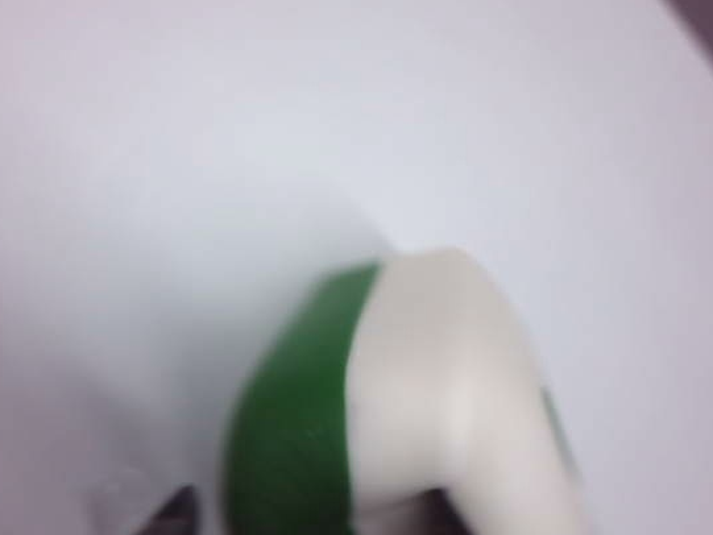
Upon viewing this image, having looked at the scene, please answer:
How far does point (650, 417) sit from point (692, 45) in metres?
0.19

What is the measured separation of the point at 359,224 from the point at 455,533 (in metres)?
0.13

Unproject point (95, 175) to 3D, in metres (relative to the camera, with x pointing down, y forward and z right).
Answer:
(-0.026, 0.172, -0.074)

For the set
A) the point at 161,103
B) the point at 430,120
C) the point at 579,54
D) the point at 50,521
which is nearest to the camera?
the point at 50,521

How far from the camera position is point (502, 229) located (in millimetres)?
226

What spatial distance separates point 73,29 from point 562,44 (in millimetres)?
185

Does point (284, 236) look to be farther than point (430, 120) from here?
No

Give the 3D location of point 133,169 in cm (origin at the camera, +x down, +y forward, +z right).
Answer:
(-2.9, 17.6, -6.5)

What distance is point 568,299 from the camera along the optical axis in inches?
9.24

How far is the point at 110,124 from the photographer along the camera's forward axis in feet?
0.57

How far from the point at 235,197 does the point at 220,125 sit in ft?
0.07

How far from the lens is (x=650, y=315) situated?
0.25 meters

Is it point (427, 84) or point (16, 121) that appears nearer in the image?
point (16, 121)

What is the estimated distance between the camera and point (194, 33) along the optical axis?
18.7 centimetres

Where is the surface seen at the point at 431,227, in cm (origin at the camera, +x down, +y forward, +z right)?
(-1.4, 21.4, 2.7)

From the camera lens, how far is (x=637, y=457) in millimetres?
238

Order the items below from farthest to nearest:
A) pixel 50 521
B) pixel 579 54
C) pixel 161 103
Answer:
pixel 579 54, pixel 161 103, pixel 50 521

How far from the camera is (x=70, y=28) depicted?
0.17 m

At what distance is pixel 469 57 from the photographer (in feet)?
0.75

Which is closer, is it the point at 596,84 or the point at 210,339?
the point at 210,339

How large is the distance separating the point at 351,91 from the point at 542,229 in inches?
3.62

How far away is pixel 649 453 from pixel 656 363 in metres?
0.04

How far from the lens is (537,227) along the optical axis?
0.23 metres
